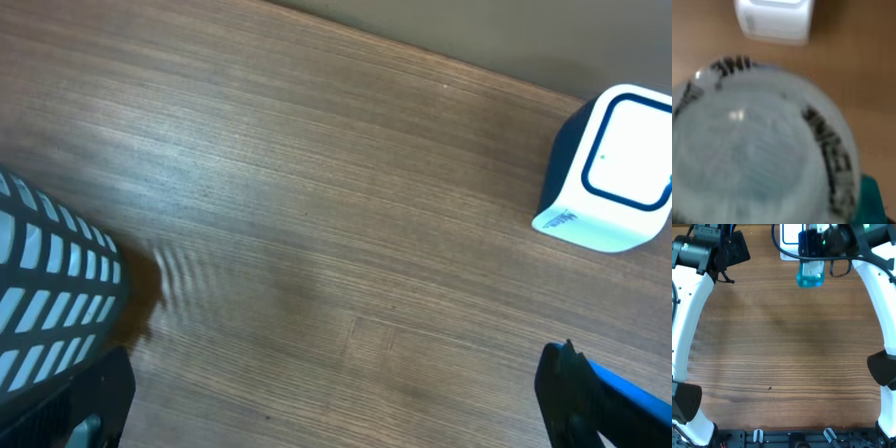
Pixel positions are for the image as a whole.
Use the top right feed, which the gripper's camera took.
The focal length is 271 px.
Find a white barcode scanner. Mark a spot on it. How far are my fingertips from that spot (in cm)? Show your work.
Where the fingertips would meet: pixel (756, 221), depth ≈ 9.5 cm
White barcode scanner: pixel (776, 6), depth ≈ 31.0 cm
Ahead = object depth - fingertip depth = 31.0 - 9.5 = 21.5 cm
Right of the fingertips ≈ 2.3 cm
Down from the fingertips ≈ -16.8 cm
Distance = √(ahead² + right² + down²) = √(21.5² + 2.3² + (-16.8)²) = 27.4 cm
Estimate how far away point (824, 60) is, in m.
0.363
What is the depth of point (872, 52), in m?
0.354
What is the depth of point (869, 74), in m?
0.352
